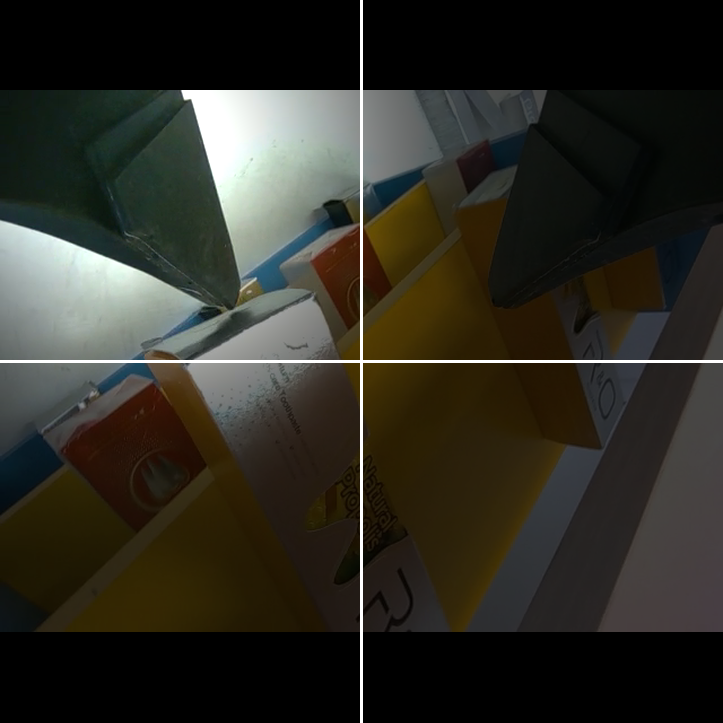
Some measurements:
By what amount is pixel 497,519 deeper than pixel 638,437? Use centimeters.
About 19.5 centimeters.
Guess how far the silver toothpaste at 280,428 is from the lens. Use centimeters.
About 14.0 centimeters.
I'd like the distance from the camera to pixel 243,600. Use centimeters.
About 17.4 centimeters.
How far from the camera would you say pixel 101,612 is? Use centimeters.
About 14.1 centimeters.
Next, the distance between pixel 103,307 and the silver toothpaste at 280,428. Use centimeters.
About 31.3 centimeters.
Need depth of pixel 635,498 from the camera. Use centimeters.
About 8.7 centimeters.
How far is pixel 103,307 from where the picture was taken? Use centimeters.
About 37.5 centimeters.
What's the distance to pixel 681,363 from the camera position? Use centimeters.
About 10.8 centimeters.
